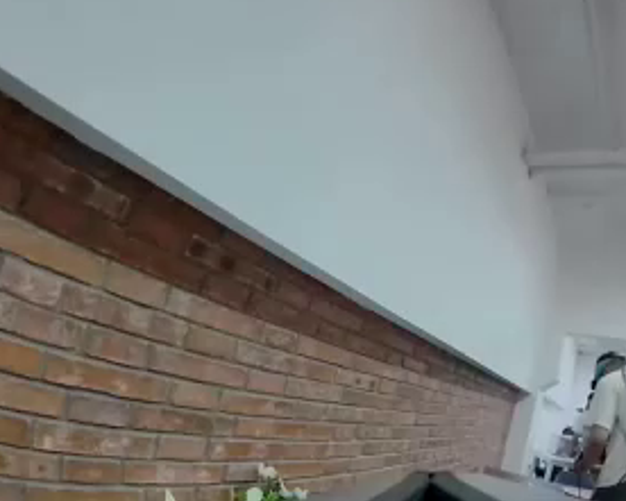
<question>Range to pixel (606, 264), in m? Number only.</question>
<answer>2.639</answer>
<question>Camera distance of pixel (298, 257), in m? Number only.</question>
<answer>0.750</answer>
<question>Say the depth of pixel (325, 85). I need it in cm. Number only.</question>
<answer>76.8</answer>
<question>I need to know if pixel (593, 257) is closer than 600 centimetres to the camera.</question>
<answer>Yes</answer>
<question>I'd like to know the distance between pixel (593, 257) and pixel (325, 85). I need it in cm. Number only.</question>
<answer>346.9</answer>
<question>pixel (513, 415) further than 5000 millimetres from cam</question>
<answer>No</answer>
